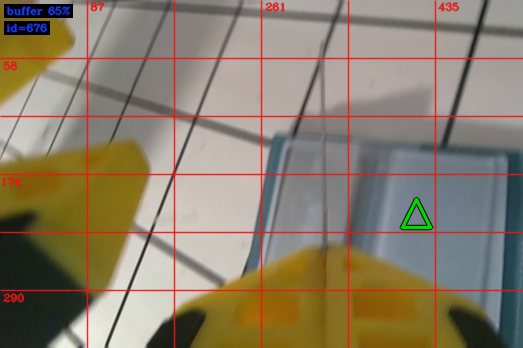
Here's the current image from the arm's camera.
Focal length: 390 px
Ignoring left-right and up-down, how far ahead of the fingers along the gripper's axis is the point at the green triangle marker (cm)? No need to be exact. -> Depth-wise, along the approach, the point at the green triangle marker lies in front of the fingers by 10 centimeters.
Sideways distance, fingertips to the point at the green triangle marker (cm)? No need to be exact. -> With respect to the gripper tips, the lateral displacement of the point at the green triangle marker is 5 centimeters to the right.
